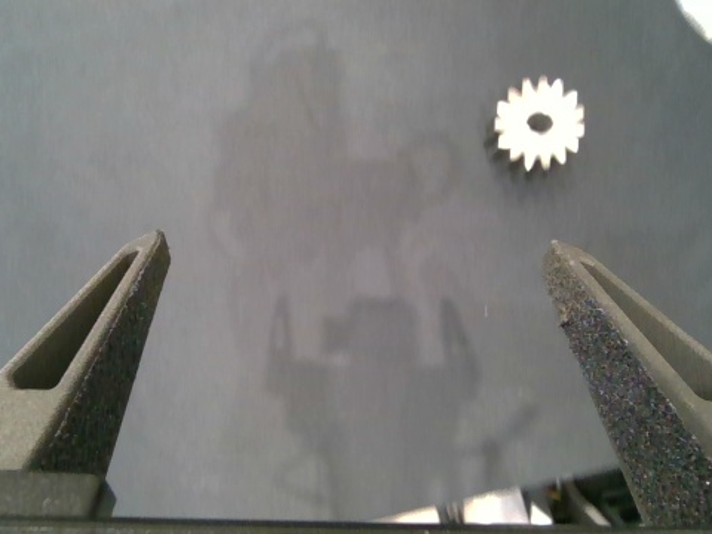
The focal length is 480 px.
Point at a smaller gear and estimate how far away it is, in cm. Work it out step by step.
Location: (539, 123)
Edges: (494, 123), (583, 123)
Span in the image = 583 - 494 = 89 px
True span ≈ 5.1 cm
Depth = focal length · true span / span in the image = 480 · 5.1 / 89 = 27.5 cm
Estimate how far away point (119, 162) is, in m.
0.337
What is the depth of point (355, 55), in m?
0.323
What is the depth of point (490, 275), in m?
0.310
